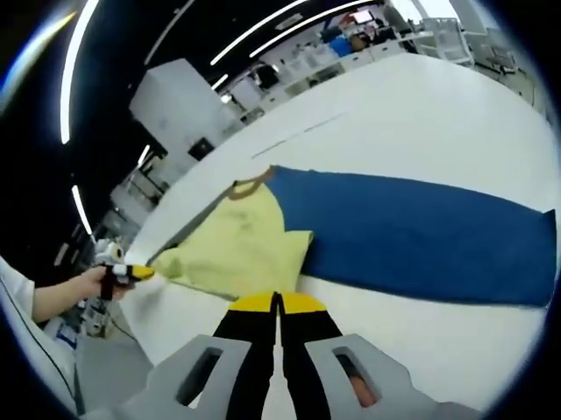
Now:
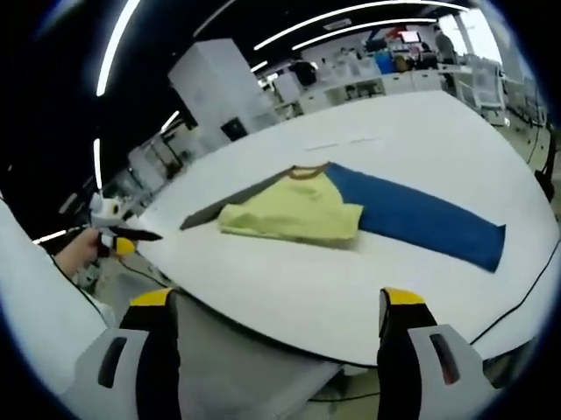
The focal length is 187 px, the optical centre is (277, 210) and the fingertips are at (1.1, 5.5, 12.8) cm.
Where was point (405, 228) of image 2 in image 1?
[382, 260]
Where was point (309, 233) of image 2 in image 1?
[233, 287]
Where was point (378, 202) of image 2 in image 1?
[336, 216]
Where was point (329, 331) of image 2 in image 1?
out of view
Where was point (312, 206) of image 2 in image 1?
[243, 241]
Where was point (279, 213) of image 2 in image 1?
[203, 258]
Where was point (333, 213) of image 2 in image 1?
[266, 250]
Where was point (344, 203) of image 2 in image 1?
[286, 230]
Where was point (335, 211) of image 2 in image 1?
[269, 245]
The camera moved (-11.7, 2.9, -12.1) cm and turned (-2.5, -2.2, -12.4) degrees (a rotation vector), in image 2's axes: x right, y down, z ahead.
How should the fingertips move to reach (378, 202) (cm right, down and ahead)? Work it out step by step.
Match in image 1: (336, 216)
Lens distortion: too large to triangulate
Estimated depth: about 30.8 cm
Right of the camera: about 18.6 cm
Down from the camera: about -1.5 cm
From the fingertips = (right, down, depth) - fingertips = (18.6, -1.5, 30.8) - (1.1, 5.5, 12.8) = (17.5, -7.0, 18.0) cm
Would closing now pinch that exact spot? no
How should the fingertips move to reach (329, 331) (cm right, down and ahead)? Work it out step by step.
Match in image 1: out of view, so can't triangulate
Estimated depth: about 19.3 cm
Right of the camera: about 6.5 cm
Down from the camera: about 15.3 cm
From the fingertips = (right, down, depth) - fingertips = (6.5, 15.3, 19.3) - (1.1, 5.5, 12.8) = (5.4, 9.8, 6.5) cm
Would closing now pinch that exact spot? no
